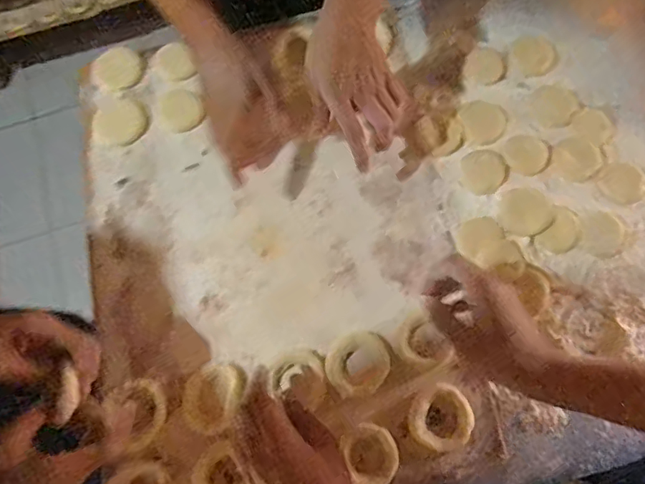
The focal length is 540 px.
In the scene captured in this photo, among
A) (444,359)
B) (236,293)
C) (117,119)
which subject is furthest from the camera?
(117,119)

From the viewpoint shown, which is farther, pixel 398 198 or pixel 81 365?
pixel 398 198

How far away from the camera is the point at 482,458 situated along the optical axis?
1.795 ft

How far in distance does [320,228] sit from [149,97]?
0.283 meters

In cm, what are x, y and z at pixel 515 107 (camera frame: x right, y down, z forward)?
(23.7, -16.5, 64.9)

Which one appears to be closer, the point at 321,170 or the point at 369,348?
the point at 369,348

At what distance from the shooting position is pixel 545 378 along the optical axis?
46.3cm

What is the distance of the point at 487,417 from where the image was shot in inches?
22.08

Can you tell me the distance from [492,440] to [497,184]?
0.284 metres

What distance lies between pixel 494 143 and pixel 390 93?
14.8cm

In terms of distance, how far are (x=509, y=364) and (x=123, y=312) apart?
0.424 m

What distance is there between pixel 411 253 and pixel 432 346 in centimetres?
10.8

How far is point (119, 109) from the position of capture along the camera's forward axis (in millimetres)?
705

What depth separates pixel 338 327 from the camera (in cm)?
61.0

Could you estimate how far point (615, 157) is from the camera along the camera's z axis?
0.623 meters

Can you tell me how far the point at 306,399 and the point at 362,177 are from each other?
263 mm

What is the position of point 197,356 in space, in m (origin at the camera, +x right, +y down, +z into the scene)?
(-0.139, 0.129, 0.620)

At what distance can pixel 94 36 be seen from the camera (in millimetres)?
1793

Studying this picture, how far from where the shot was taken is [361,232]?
63.2 centimetres

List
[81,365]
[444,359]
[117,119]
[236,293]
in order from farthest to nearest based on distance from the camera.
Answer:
1. [117,119]
2. [236,293]
3. [444,359]
4. [81,365]

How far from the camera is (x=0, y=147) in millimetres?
1956

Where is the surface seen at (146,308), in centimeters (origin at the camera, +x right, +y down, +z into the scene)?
(-20.0, 7.6, 63.6)

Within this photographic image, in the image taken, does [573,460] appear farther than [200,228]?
No
